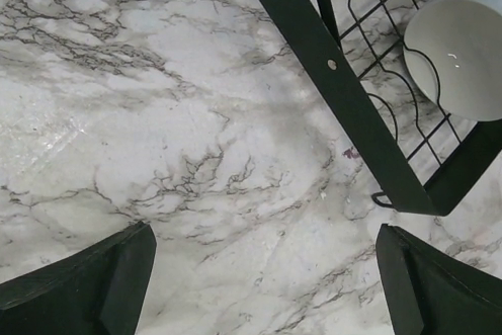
To line the gripper up with the white bowl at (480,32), it needs to move 16.0 cm right.
The distance between the camera and the white bowl comes out to 30.4 cm.
